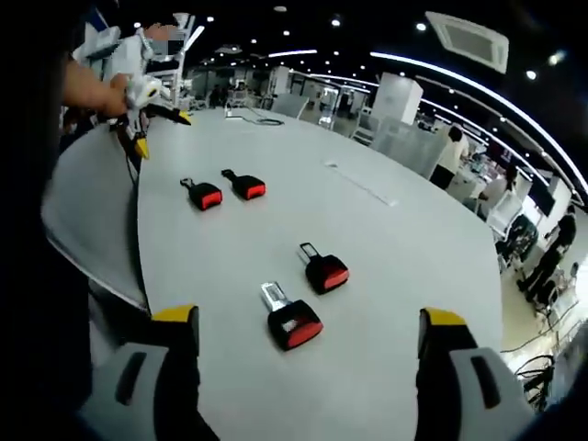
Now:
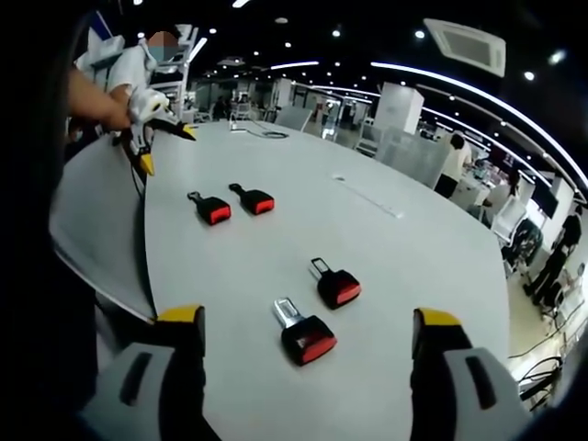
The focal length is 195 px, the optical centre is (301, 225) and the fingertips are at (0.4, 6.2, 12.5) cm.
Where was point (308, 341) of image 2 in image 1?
[294, 326]
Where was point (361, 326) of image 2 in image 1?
[349, 312]
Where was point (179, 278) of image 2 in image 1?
[170, 264]
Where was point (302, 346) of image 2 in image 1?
[288, 331]
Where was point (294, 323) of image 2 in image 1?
[280, 307]
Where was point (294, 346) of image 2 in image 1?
[280, 331]
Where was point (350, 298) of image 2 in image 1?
[338, 283]
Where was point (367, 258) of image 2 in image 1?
[357, 244]
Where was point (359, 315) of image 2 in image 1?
[348, 301]
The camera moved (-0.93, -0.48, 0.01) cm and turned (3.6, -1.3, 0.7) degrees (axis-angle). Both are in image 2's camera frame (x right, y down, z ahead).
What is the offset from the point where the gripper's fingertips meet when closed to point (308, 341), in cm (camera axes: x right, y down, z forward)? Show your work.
Match in image 1: (294, 326)
Lens distortion: too large to triangulate
Estimated depth ≈ 17.9 cm
Right of the camera ≈ 0.8 cm
Down from the camera ≈ 12.3 cm
From the fingertips = (right, down, depth) - fingertips = (0.8, 12.3, 17.9) - (0.4, 6.2, 12.5) = (0.4, 6.1, 5.4) cm
Between the fingers? no
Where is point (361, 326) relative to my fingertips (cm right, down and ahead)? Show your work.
Match in image 1: (349, 312)
Lens distortion: too large to triangulate
Estimated depth ≈ 23.1 cm
Right of the camera ≈ 8.2 cm
Down from the camera ≈ 13.9 cm
From the fingertips = (right, down, depth) - fingertips = (8.2, 13.9, 23.1) - (0.4, 6.2, 12.5) = (7.8, 7.7, 10.6) cm
Between the fingers? no
